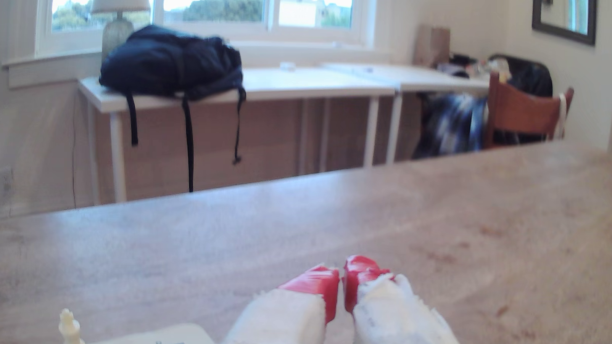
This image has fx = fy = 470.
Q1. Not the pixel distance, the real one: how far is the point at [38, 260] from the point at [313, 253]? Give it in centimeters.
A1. 29.0 cm.

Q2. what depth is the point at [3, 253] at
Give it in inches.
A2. 15.5 in.

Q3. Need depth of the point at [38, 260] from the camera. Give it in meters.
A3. 0.395 m.

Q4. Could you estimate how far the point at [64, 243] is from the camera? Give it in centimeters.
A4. 43.6 cm.

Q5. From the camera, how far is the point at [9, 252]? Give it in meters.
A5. 0.397 m.

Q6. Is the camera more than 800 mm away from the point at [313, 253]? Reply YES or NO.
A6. NO.

